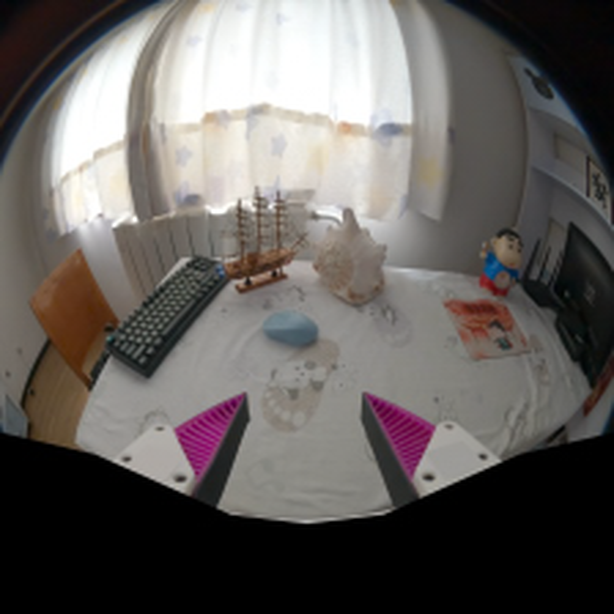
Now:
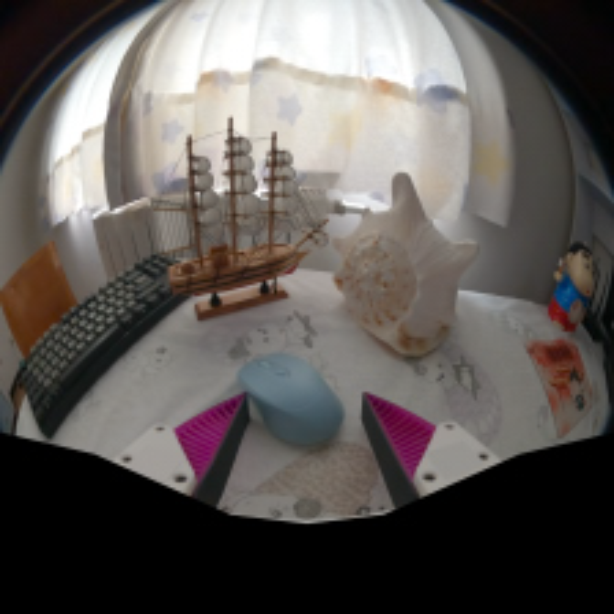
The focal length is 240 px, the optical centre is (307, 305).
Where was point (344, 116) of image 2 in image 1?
[317, 147]
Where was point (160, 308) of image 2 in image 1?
[216, 288]
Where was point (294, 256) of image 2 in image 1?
[290, 254]
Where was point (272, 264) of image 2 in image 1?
[279, 260]
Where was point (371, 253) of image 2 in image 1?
[331, 252]
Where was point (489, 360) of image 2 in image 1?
[407, 307]
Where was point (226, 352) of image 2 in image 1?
[261, 307]
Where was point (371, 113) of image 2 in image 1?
[335, 150]
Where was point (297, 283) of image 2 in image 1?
[292, 269]
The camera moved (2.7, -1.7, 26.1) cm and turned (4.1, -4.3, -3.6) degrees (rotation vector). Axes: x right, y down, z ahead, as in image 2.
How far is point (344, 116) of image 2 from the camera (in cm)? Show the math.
Same point in image 1: (317, 147)
Lens distortion: too large to triangulate
Depth by eye ≈ 42.4 cm
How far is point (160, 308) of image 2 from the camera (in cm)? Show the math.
Same point in image 1: (216, 288)
Lens distortion: too large to triangulate
Depth by eye ≈ 27.3 cm
